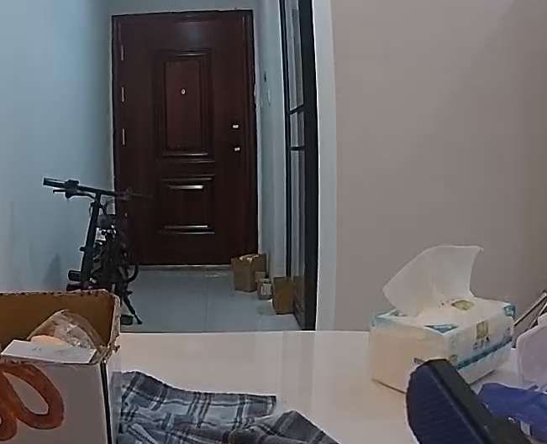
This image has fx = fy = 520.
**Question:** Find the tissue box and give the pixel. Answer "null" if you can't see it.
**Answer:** (441,336)

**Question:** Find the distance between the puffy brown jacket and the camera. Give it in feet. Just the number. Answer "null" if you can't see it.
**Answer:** null

